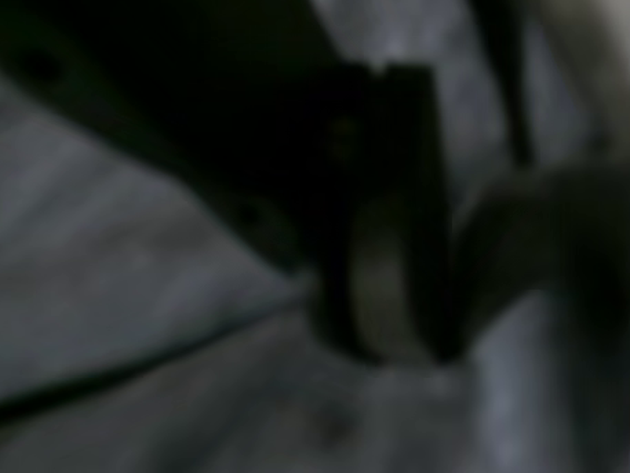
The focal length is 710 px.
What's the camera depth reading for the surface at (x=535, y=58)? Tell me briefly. Roughly 15.6 cm from the viewpoint.
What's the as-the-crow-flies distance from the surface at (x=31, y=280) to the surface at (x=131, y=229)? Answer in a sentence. My estimate is 2.4 cm.
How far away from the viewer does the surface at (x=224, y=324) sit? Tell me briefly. Around 16.5 cm.
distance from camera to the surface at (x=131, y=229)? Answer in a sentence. The surface at (x=131, y=229) sits about 18.3 cm away.
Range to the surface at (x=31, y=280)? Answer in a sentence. It's roughly 18.9 cm from the lens.
